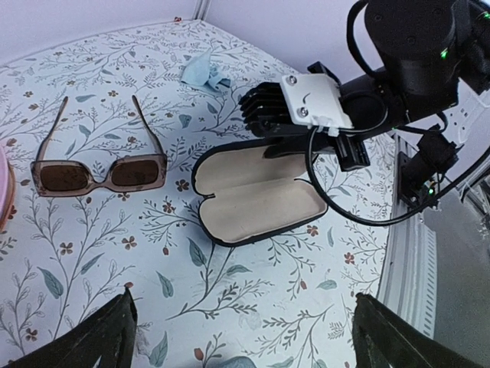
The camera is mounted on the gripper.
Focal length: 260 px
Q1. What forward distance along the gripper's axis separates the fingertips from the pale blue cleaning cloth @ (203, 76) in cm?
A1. ~42.0 centimetres

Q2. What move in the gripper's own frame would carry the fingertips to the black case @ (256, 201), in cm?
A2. 1.4 centimetres to the right, 6.1 centimetres down and 19.3 centimetres forward

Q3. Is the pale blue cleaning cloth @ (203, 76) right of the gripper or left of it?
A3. Left

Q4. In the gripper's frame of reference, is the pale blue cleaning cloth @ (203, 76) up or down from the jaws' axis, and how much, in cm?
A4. 6.6 centimetres up

